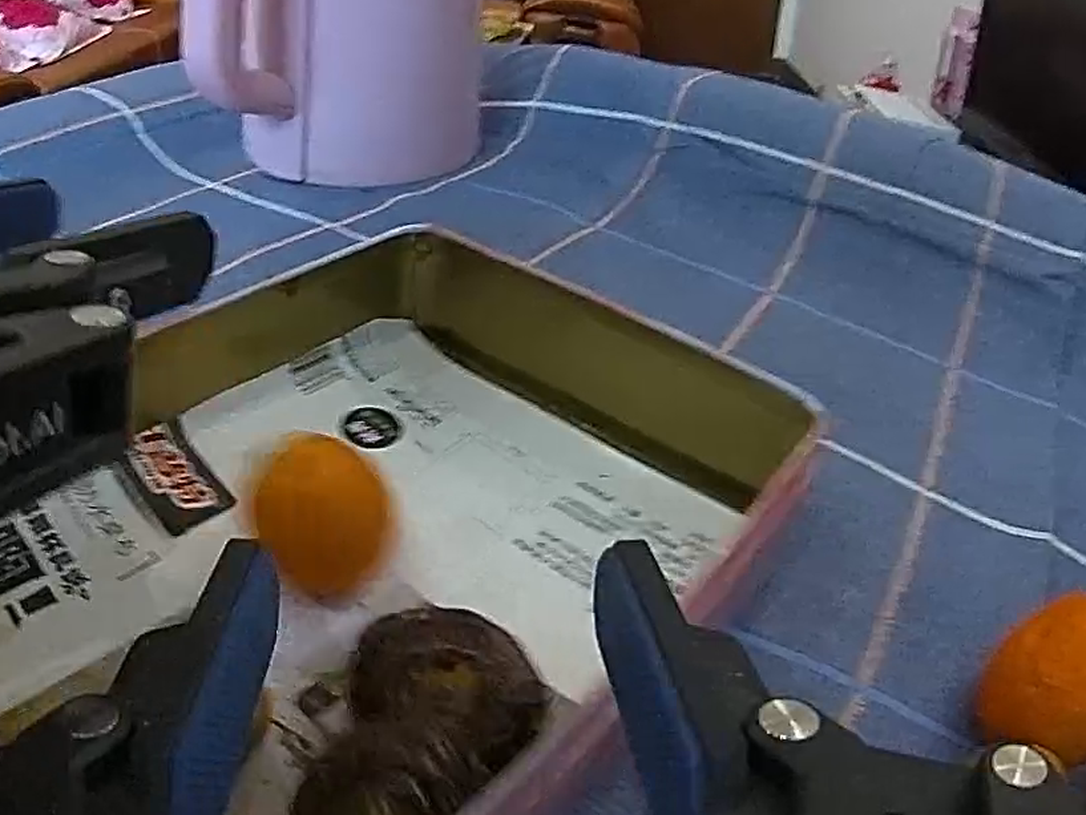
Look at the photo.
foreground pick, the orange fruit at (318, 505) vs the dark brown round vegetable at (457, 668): The dark brown round vegetable.
